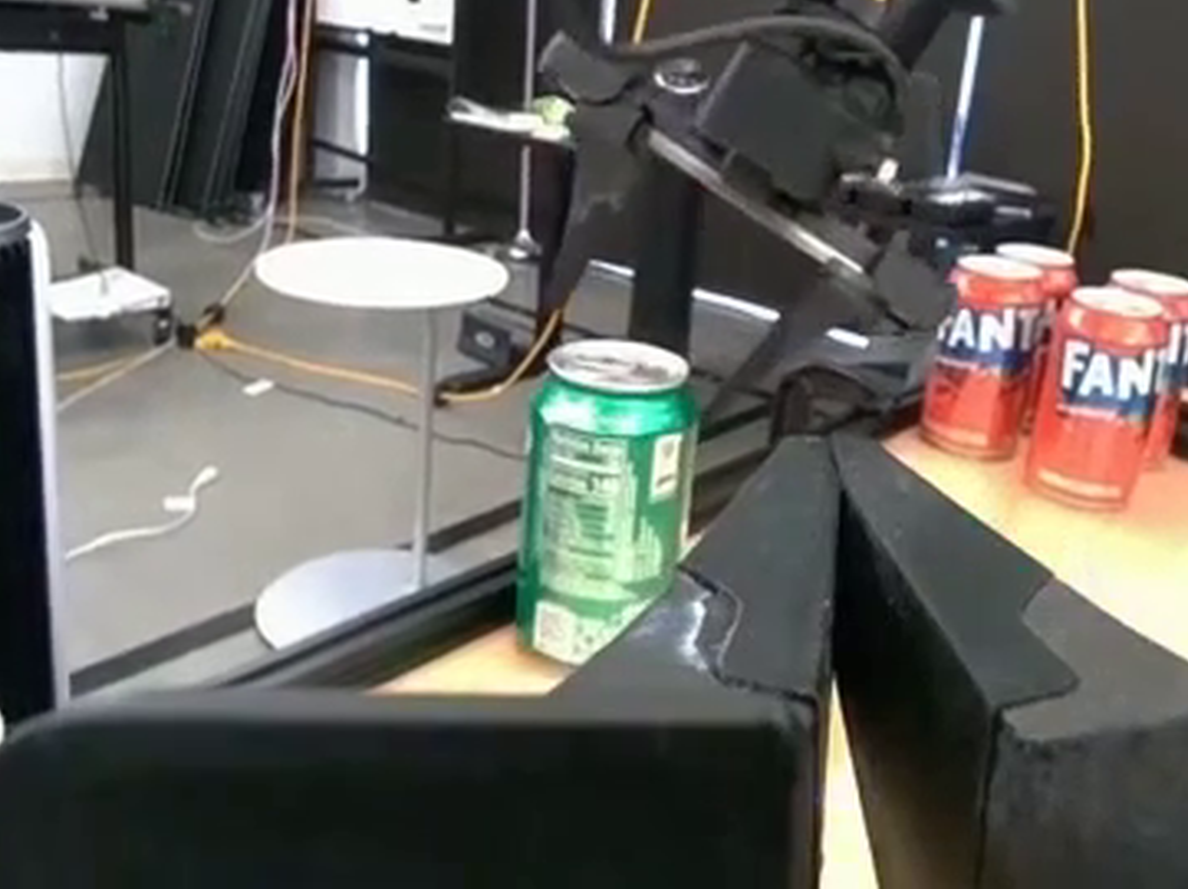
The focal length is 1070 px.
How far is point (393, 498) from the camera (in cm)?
240.0
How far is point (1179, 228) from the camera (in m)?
2.770
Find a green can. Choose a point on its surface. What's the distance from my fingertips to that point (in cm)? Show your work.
Where the fingertips would meet: at (809, 493), depth ≈ 11.0 cm
Green can: at (610, 429), depth ≈ 39.6 cm
Forward = object depth - fingertip depth = 39.6 - 11.0 = 28.6 cm
Right of the fingertips ≈ -4.7 cm
Down from the fingertips ≈ 2.6 cm
Distance = √(forward² + right² + down²) = √(28.6² + (-4.7)² + 2.6²) = 29.1 cm
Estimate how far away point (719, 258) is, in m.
3.538
